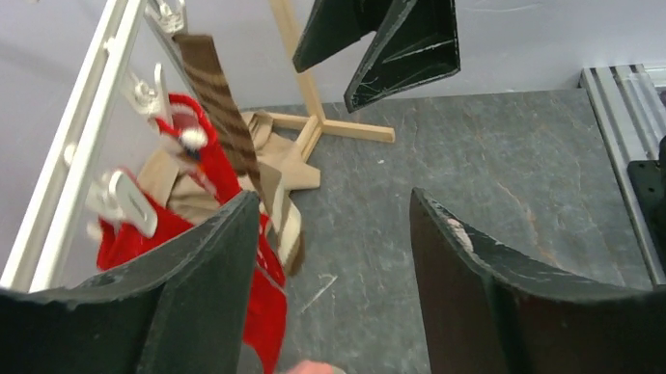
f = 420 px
Which way is the white clip peg at x=117, y=201 from the fingertips, left or right, and how far? 111 millimetres to the left
What's the forward offset of the white clip peg at x=117, y=201 from the fingertips along the tool axis? 33 millimetres
